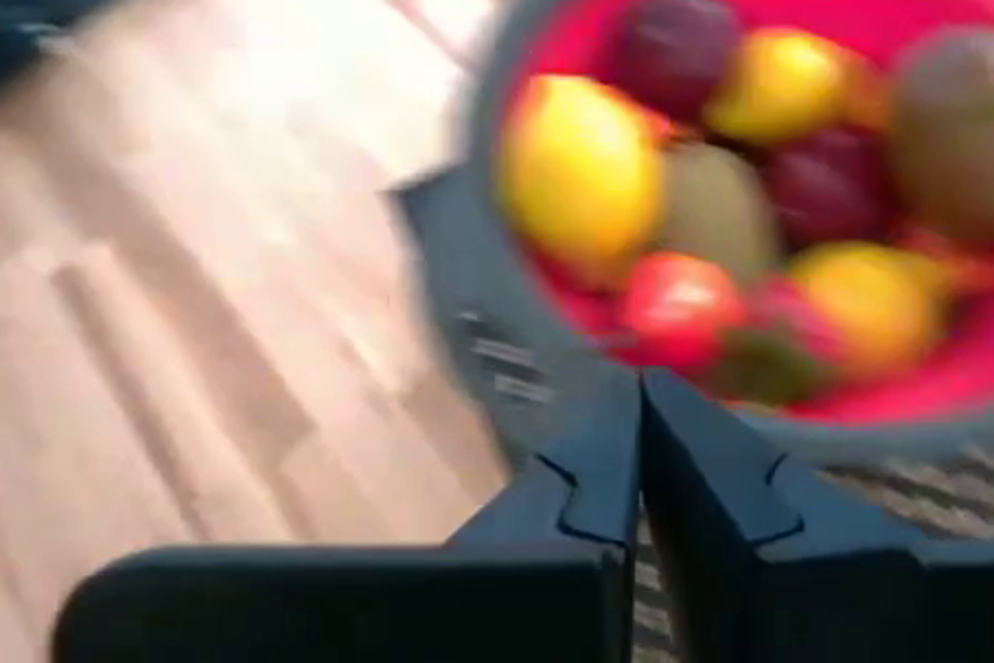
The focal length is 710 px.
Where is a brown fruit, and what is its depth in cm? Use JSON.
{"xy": [990, 149], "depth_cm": 18.7}
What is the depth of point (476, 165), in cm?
20.0
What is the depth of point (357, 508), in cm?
38.5
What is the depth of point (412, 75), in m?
0.52
